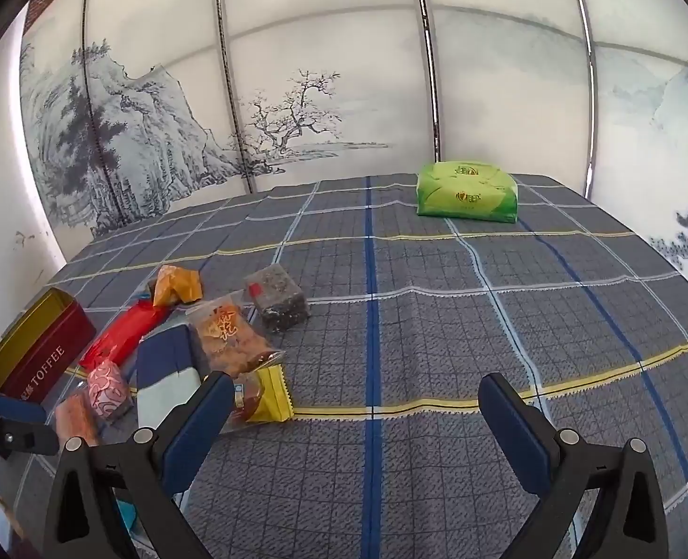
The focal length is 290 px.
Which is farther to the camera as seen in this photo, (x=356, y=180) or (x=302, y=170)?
(x=302, y=170)

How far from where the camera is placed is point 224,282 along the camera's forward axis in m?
0.30

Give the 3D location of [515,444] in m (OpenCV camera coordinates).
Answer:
(0.051, 0.049, 0.066)

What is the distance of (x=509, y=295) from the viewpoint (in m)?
0.22

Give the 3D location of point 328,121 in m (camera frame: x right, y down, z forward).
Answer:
(-0.041, -0.385, 0.633)

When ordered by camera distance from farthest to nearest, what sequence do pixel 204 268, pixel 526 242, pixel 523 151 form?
pixel 523 151 > pixel 204 268 > pixel 526 242

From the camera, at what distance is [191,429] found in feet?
0.23

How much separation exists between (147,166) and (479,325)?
0.93 metres

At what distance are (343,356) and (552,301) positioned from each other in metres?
0.18

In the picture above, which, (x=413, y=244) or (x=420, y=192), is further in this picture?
(x=420, y=192)

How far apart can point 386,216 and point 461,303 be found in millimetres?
202

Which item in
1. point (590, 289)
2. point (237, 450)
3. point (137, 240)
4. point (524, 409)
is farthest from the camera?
point (137, 240)

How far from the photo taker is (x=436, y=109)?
1.902ft

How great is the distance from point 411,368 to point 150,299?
279 mm

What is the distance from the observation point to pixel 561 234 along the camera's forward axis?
29.5 centimetres

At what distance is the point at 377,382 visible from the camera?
17.1 centimetres

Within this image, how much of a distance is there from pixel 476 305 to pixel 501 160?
23.66 inches

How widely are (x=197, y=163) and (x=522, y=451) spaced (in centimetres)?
87.3

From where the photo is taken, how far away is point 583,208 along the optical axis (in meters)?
0.36

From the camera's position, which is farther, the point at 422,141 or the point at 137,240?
the point at 422,141

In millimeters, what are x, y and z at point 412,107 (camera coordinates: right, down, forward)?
(157, -409, 590)

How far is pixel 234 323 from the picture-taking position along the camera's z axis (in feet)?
0.67

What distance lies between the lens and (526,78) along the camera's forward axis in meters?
0.49
